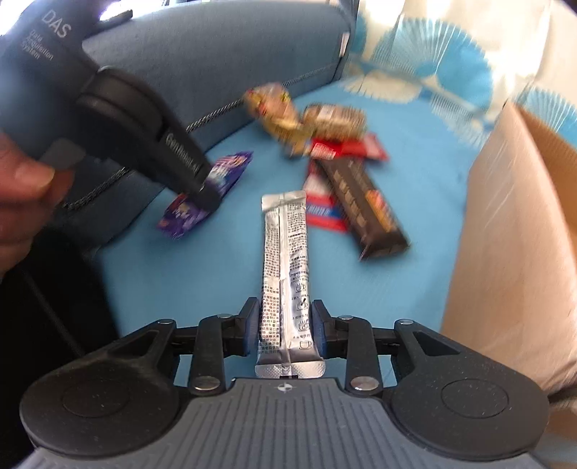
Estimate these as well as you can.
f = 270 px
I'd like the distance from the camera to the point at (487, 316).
The depth is 11.7 cm.
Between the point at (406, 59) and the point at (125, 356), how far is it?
The distance is about 61.3 cm.
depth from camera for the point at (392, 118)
Approximately 38.0 cm.
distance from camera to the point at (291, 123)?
It's roughly 27.2 cm from the lens.
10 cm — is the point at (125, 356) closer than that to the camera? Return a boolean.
True
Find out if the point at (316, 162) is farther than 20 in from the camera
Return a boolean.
False
